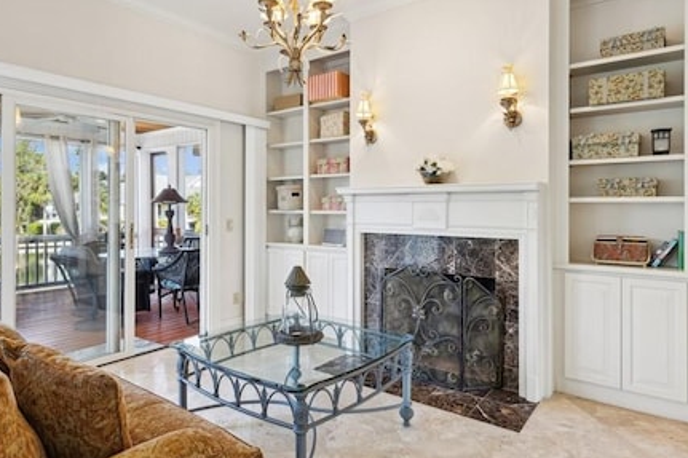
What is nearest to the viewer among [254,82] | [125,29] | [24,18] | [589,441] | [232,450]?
[232,450]

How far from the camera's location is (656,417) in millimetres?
2953

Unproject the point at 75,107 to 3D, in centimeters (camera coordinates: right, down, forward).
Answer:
(-201, -91, 351)

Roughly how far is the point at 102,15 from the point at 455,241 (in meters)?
3.17

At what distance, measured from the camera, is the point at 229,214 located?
4.67 m

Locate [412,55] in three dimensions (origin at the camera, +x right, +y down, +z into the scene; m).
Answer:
(0.54, -1.37, 3.72)

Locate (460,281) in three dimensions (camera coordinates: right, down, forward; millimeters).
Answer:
(828, 370, 3442)

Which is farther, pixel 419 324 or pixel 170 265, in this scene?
pixel 170 265

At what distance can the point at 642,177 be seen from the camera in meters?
3.17

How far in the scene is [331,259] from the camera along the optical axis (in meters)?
4.34

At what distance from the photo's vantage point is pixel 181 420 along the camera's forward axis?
5.44 ft

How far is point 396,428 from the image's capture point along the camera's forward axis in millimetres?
2750

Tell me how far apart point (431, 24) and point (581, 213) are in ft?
5.83

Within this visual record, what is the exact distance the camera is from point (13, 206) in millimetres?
3202

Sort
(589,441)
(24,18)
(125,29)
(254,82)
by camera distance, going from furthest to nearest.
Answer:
(254,82)
(125,29)
(24,18)
(589,441)

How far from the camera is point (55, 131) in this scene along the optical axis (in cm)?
345

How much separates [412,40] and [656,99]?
5.66 feet

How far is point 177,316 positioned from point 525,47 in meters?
4.37

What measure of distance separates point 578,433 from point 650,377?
0.65 metres

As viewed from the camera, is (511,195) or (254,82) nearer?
(511,195)

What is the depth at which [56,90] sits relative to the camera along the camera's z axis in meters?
3.35

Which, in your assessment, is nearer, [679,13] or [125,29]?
[679,13]

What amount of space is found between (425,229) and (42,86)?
2904 mm
